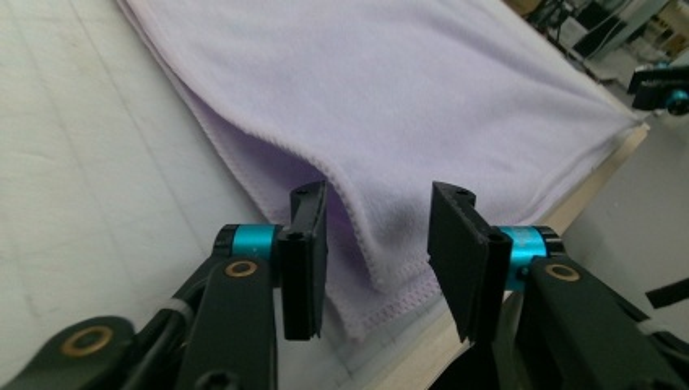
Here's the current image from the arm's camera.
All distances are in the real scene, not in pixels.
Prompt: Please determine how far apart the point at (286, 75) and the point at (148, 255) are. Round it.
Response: I'd say 11 cm.

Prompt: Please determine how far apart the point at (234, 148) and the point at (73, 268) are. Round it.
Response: I'd say 6 cm.

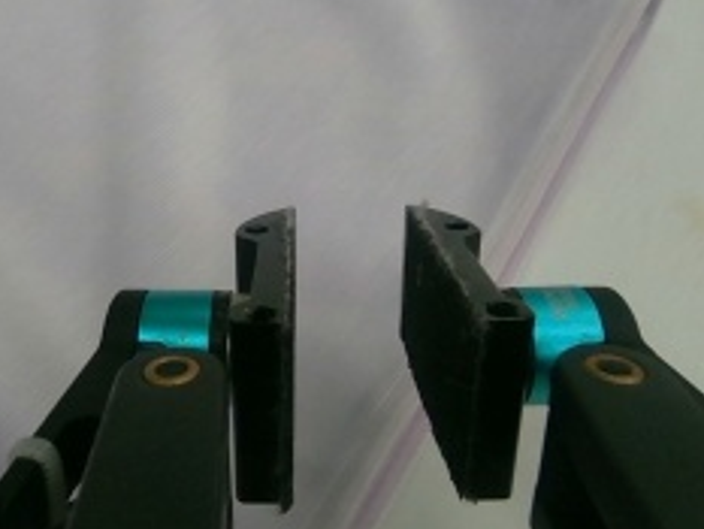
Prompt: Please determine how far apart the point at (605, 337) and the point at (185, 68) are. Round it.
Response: I'd say 14 cm.

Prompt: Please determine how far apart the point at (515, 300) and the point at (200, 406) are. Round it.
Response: I'd say 4 cm.

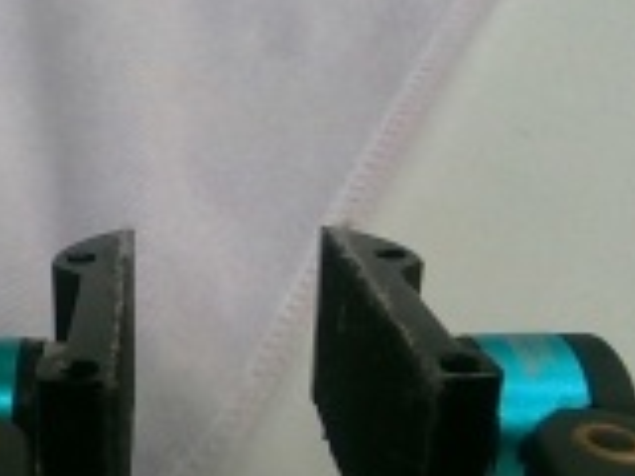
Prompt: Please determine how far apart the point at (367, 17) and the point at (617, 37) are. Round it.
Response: I'd say 6 cm.

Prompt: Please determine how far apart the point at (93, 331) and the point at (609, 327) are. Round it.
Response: I'd say 11 cm.

